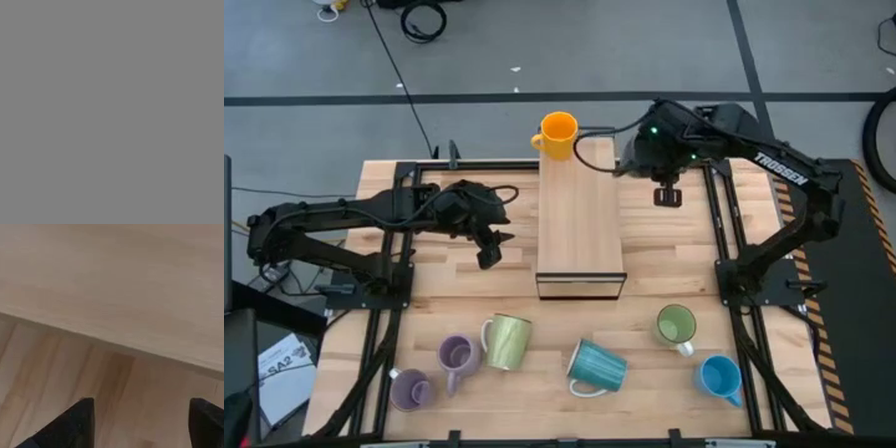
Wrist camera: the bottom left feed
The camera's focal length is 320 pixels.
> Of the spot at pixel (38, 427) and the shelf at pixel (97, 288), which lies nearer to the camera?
the shelf at pixel (97, 288)
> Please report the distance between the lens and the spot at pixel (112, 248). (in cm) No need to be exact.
24cm
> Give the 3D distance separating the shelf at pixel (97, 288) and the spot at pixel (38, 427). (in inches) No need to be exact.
7in
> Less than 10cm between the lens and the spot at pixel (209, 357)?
no
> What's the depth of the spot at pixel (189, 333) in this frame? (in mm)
203mm
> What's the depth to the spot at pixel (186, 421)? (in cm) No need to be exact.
32cm
